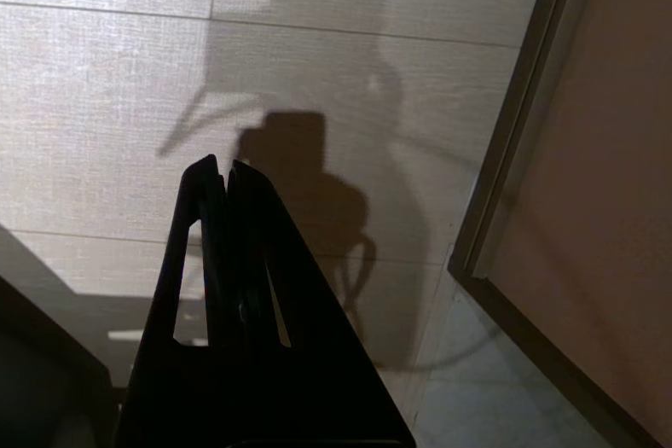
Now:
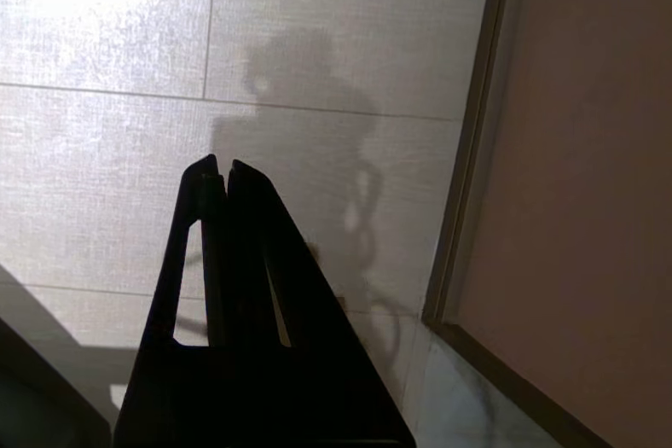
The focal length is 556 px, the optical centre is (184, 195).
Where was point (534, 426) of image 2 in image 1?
[575, 412]
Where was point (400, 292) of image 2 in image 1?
[426, 236]
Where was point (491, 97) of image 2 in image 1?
[563, 21]
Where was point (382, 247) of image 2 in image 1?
[411, 191]
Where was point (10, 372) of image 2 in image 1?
[1, 318]
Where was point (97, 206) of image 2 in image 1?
[88, 145]
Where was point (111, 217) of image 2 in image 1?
[103, 157]
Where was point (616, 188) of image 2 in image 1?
out of view
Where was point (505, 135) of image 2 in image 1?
[575, 69]
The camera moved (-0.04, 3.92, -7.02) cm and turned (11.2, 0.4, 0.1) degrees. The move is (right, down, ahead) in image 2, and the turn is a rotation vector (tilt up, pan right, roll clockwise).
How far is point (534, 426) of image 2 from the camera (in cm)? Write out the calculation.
In image 1: (575, 412)
Lens distortion: small
With the camera's turn undone = (575, 412) rotated by (-11.2, -0.4, -0.1) degrees = (610, 547)
Shift in y = 547 - 426 = 121 px
Pixels from centre = 547 - 195 = 352 px
Depth = (focal length · move down - pixels from centre · move ahead) / shift = (556 · 3.92 - 352 · (-7.02)) / 121 = (2179.52 - (-2471.04)) / 121 = 4650.56 / 121 = 38.4 cm
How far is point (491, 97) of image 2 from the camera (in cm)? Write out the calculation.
In image 1: (563, 21)
Lens distortion: small
With the camera's turn undone = (563, 21) rotated by (-11.2, -0.4, -0.1) degrees = (542, 135)
Shift in x = 542 - 491 = 51 px
Pixels from centre = 542 - 184 = 358 px
Depth = (focal length · move right - pixels from centre · move ahead) / shift = (556 · (-0.04) - 358 · (-7.02)) / 51 = (-22.24 - (-2513.16)) / 51 = 2490.92 / 51 = 48.8 cm
